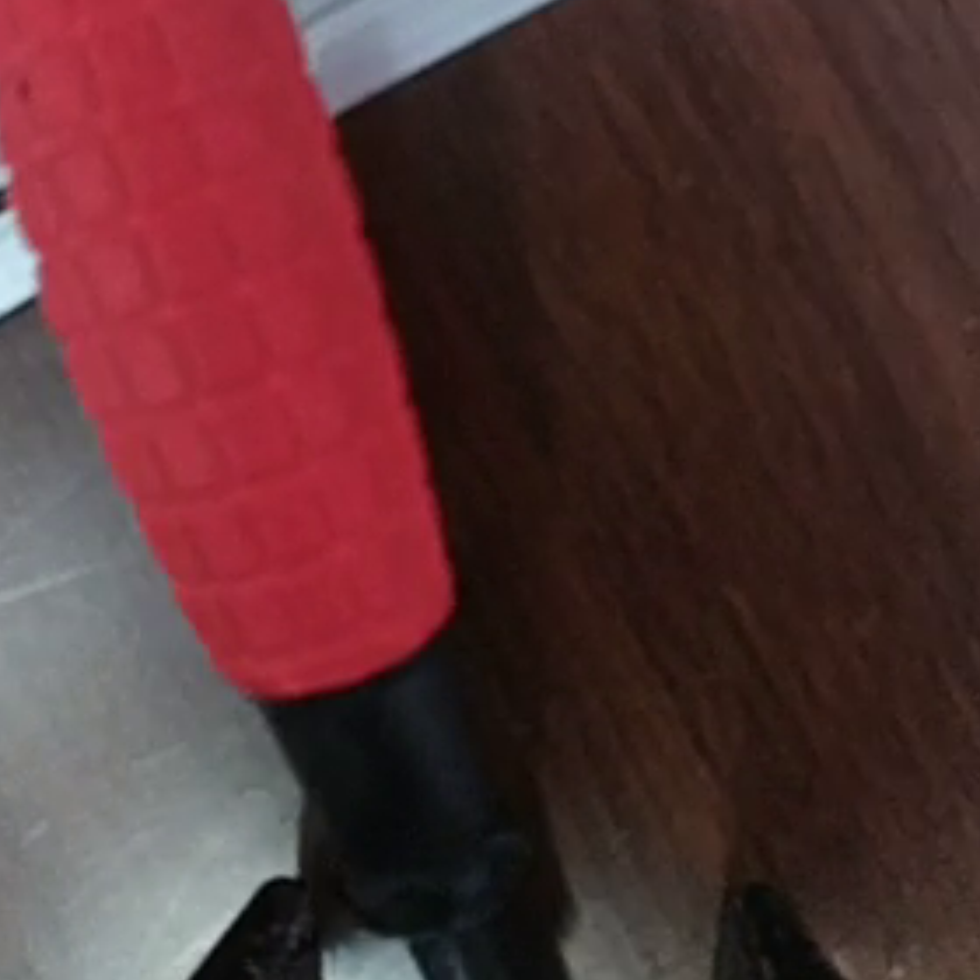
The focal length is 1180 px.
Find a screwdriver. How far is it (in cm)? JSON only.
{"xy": [183, 204], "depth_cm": 7.0}
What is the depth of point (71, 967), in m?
0.099
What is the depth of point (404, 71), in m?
0.090
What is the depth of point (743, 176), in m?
0.089
